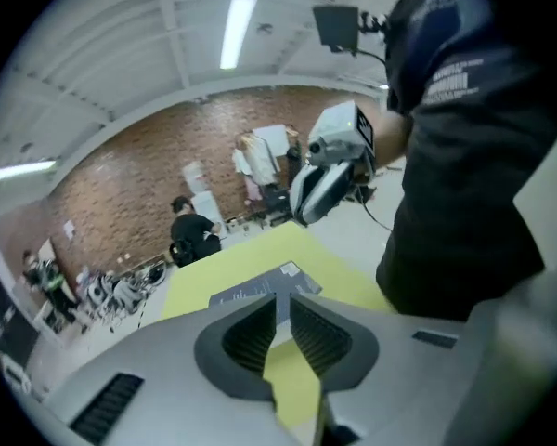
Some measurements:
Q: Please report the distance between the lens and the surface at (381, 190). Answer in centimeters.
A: 250.5 centimeters
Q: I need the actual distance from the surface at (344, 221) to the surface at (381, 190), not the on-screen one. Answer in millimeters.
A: 1495 millimeters
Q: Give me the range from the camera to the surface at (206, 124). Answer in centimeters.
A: 194.3 centimeters
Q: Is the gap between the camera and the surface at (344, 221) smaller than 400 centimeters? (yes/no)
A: yes
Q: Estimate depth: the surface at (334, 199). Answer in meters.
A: 0.182 meters
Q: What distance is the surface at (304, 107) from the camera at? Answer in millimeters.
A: 2435 millimeters
